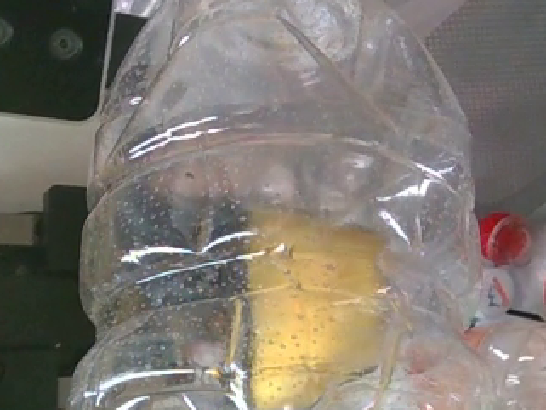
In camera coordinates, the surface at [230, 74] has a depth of 4 inches.
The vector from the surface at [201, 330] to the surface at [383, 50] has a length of 2 inches.
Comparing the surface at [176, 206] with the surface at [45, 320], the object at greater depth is the surface at [45, 320].
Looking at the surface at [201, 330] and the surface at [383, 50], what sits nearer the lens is the surface at [201, 330].
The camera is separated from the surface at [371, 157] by 3 inches.
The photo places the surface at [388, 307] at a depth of 3 inches.
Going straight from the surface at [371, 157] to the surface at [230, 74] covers 1 inch.
